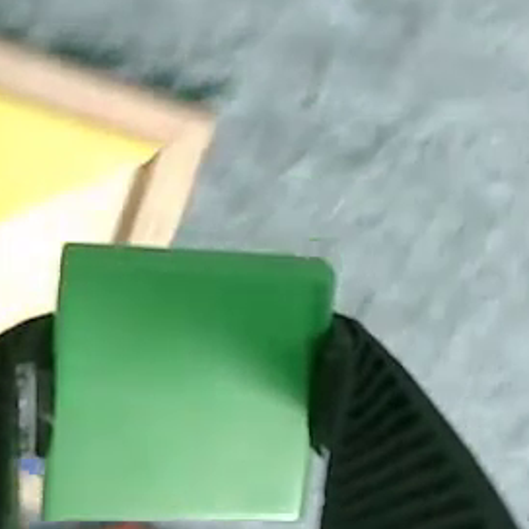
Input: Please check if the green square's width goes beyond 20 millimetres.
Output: yep
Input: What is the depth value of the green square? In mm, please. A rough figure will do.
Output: about 118 millimetres
